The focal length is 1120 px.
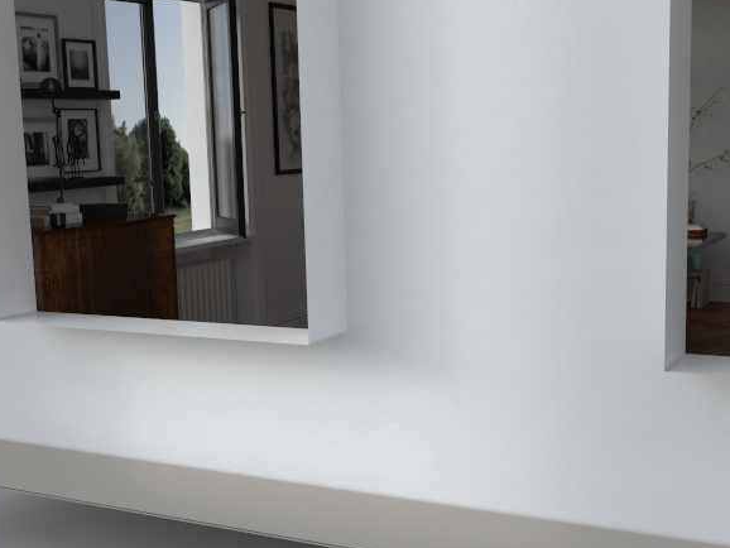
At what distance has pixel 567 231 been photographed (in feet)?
12.8

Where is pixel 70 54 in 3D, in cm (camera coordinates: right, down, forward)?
(-177, -131, 667)

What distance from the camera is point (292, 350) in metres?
4.50

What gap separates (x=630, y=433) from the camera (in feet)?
12.8

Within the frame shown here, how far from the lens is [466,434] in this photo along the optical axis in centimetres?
419

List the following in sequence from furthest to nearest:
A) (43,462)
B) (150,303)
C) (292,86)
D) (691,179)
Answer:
(691,179)
(292,86)
(150,303)
(43,462)

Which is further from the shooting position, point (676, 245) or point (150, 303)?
point (150, 303)

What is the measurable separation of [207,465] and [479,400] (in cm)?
131

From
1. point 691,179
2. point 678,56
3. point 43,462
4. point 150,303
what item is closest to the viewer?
point 678,56

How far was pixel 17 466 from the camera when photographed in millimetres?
5308

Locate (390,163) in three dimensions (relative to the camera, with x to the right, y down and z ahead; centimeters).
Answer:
(9, -41, 419)

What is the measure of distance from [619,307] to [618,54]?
0.84 meters

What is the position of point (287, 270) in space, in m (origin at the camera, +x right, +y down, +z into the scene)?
(-0.63, -0.03, 9.03)

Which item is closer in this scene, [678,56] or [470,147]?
[678,56]

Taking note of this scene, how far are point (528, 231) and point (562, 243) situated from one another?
0.13 metres

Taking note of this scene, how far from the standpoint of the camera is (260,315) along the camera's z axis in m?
8.66

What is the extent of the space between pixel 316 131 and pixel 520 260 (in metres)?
0.87

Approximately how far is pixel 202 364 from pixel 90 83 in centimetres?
282

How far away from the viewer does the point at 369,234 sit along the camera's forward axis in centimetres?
427

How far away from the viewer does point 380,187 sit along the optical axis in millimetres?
4225

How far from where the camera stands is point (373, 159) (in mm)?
4224

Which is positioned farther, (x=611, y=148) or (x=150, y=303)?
(x=150, y=303)

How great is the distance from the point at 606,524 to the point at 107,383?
2.28 meters
